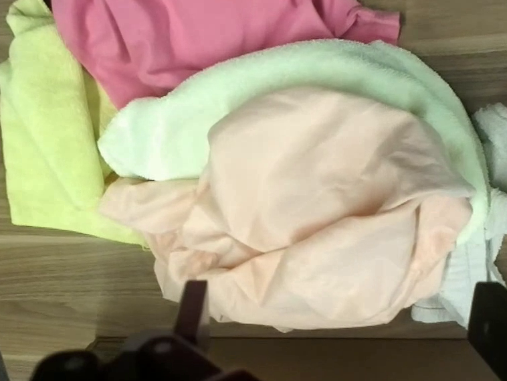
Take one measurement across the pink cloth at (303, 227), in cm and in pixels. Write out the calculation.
Real size ≈ 19.8 cm
Edges: (233, 111), (362, 325)
Size in the image = sqrt((362 - 233)^2 + (325 - 111)^2) = 250 px
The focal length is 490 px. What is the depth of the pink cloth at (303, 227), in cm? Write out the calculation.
Depth = focal length * real size / size in the image = 490 * 19.8 / 250 = 38.8 cm
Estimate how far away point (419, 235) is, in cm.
32.8
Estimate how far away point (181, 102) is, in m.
0.39
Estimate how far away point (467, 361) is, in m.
0.48
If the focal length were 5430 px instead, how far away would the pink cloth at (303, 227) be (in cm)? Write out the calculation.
Depth = focal length * real size / size in the image = 5430 * 19.8 / 250 = 430.1 cm
